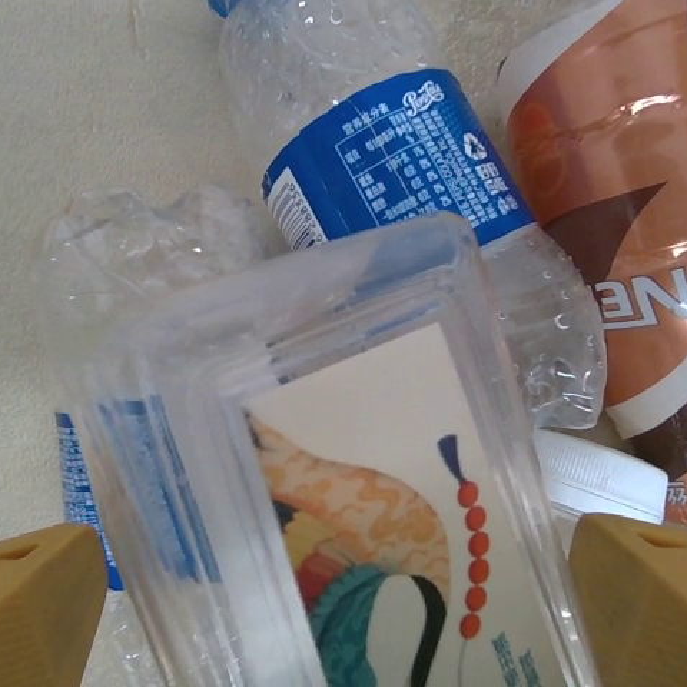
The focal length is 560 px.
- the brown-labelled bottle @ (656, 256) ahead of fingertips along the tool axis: 2.2 inches.
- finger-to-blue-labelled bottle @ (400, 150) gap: 3.1 inches.
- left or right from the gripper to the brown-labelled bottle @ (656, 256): Right.
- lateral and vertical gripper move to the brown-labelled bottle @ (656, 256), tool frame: Right by 2.9 inches; up by 1.3 inches.
